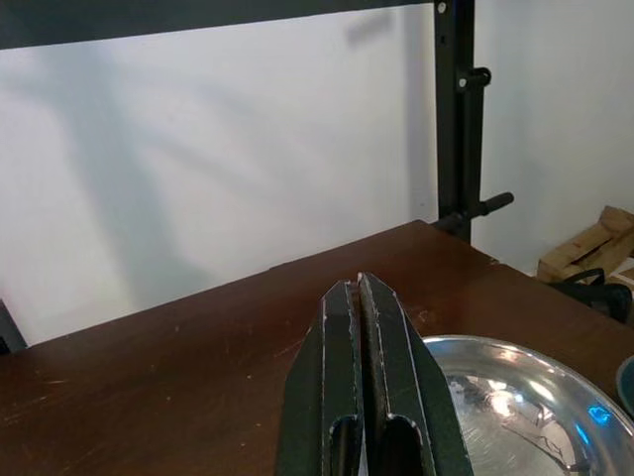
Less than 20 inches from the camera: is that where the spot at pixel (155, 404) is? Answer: yes
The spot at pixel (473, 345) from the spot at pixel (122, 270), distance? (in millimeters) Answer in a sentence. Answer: The distance from the spot at pixel (473, 345) to the spot at pixel (122, 270) is 705 millimeters.
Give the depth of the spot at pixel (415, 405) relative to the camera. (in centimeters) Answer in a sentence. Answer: The spot at pixel (415, 405) sits 6.8 centimeters from the camera.
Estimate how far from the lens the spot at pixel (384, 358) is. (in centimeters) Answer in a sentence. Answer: The range from the camera to the spot at pixel (384, 358) is 7.4 centimeters.
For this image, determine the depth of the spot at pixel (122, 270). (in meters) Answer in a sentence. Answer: From where the picture was taken, the spot at pixel (122, 270) is about 0.786 meters away.
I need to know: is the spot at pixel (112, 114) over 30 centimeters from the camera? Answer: yes
